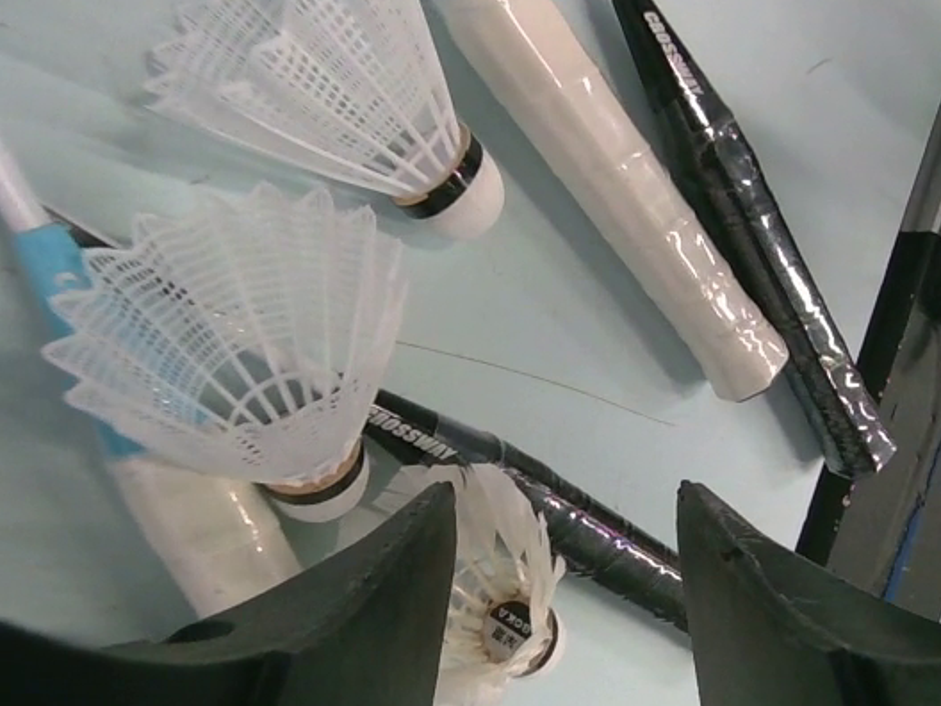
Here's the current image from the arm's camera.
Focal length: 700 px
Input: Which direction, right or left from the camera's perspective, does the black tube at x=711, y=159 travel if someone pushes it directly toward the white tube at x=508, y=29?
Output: left
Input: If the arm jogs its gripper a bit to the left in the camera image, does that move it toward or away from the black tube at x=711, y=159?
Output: away from
